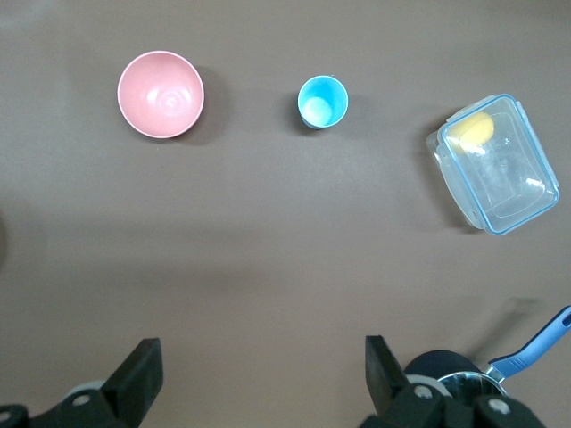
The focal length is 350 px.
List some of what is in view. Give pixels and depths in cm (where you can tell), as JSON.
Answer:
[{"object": "blue cup", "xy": [321, 100], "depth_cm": 59.2}, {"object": "clear container", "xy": [494, 165]}, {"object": "pink bowl", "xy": [161, 93], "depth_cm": 58.2}]

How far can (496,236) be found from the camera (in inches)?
24.67

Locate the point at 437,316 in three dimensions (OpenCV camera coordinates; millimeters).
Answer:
(277, 186, 635)

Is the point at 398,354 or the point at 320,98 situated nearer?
the point at 320,98

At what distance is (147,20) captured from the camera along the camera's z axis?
58.3 centimetres

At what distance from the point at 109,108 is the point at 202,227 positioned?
0.856 ft

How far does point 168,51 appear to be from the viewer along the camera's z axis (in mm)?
586

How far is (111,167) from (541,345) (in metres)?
0.782

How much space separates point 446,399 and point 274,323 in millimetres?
549

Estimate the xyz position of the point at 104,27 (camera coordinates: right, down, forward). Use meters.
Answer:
(-0.311, -0.321, 0.582)

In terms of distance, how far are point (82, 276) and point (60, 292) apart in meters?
0.050

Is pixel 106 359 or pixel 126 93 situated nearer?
pixel 126 93

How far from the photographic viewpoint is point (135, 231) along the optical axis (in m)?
0.608

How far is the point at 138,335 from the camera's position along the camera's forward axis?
622 millimetres

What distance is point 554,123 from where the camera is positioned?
0.612m

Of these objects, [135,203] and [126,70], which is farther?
[135,203]

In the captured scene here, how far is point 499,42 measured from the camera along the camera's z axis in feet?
1.967

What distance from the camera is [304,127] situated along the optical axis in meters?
0.603
